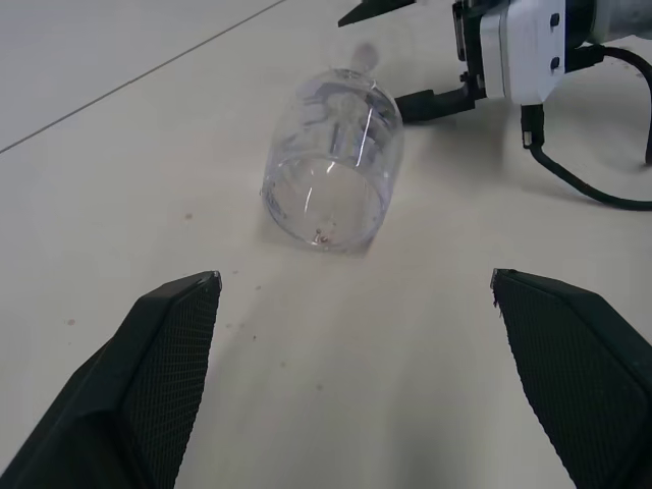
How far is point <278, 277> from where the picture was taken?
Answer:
19.2 centimeters
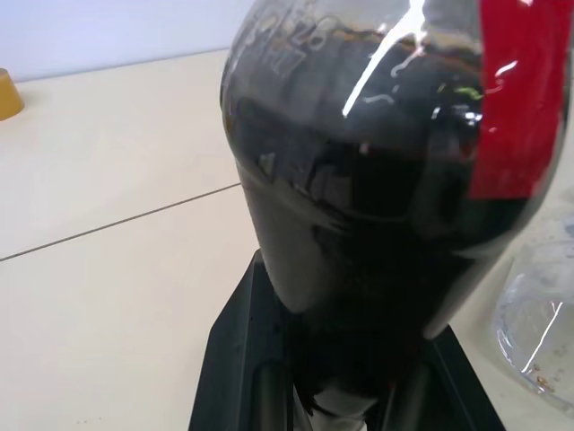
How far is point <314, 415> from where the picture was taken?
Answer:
7.3 centimeters
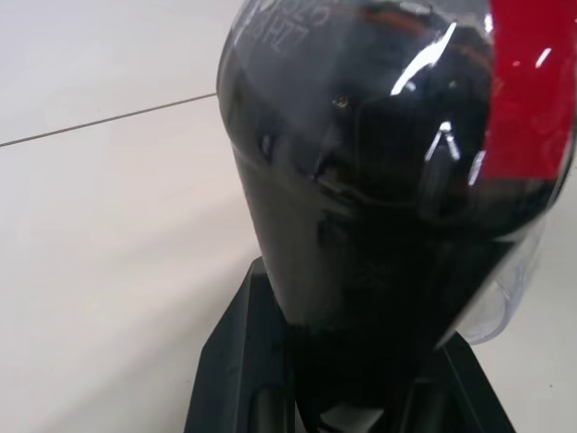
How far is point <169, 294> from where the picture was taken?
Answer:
17.0 centimeters
